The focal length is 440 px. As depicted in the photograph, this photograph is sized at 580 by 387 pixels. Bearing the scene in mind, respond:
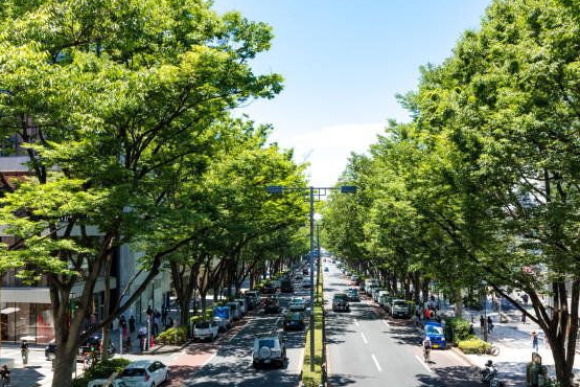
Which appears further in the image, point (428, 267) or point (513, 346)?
point (513, 346)

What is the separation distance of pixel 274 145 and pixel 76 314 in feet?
74.7

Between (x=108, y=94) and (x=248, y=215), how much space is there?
16.1 m

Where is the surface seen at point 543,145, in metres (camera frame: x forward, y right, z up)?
(13.98, 8.09, 1.51)

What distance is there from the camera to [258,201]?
93.2 ft

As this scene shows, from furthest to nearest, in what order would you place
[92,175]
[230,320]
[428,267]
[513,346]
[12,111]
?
[230,320], [513,346], [428,267], [92,175], [12,111]

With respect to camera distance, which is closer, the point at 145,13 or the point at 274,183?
the point at 145,13

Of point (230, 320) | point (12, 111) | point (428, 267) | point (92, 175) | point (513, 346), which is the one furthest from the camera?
point (230, 320)

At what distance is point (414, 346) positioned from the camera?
29514 millimetres

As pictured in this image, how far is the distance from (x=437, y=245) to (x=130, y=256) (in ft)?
91.1

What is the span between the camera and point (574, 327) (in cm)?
1757

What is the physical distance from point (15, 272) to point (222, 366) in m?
17.4

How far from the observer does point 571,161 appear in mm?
12733

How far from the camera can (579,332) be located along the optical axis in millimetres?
28179

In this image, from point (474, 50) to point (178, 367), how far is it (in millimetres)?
22109

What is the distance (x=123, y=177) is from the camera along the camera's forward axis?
1626 centimetres

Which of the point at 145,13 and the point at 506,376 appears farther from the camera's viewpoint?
the point at 506,376

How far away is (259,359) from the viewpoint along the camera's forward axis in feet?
77.0

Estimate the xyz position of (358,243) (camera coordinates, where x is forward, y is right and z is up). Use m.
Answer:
(56.10, 8.79, -6.33)

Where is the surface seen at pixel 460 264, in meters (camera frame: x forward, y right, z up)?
(18.81, 7.31, -3.03)

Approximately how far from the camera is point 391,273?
5649cm

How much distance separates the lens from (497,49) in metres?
15.7

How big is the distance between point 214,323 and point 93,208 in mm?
20229
